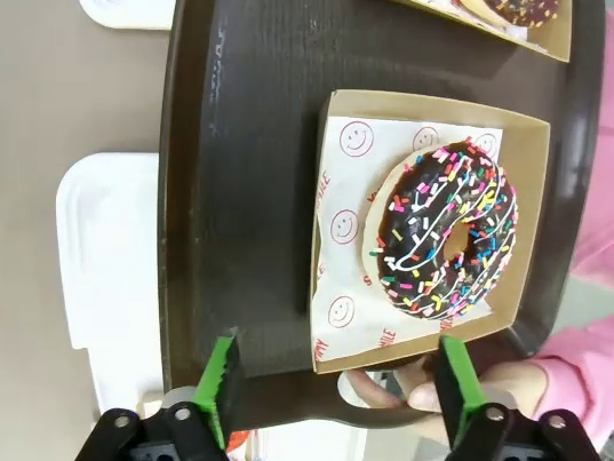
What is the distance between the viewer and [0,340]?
0.331m

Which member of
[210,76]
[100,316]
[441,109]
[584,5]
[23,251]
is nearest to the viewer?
[210,76]

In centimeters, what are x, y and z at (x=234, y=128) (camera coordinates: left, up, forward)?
(3.1, 4.4, 17.5)

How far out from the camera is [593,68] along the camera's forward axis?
235mm

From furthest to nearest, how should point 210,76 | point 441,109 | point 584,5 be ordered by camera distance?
1. point 584,5
2. point 441,109
3. point 210,76

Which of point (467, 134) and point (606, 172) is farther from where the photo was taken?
point (606, 172)

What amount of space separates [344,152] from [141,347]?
0.314 m

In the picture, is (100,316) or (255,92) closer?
(255,92)

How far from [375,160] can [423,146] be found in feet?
0.084

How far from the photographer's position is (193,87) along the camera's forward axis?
159mm

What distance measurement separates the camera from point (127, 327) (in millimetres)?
375

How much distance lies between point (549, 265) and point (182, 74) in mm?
276

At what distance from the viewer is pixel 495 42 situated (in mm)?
212

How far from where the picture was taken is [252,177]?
7.25 inches

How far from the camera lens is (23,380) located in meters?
0.349

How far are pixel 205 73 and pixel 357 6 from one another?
0.081 m

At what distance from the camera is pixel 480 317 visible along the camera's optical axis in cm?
24.8

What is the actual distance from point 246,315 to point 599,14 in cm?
31.7

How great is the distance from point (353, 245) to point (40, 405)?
40.3cm

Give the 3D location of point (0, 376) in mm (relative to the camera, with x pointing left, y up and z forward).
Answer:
(331, -153, 338)

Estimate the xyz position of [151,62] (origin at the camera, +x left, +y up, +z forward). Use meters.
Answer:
(0.137, 0.146, 0.326)

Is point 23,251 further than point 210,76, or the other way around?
point 23,251

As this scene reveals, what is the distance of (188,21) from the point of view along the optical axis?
146mm
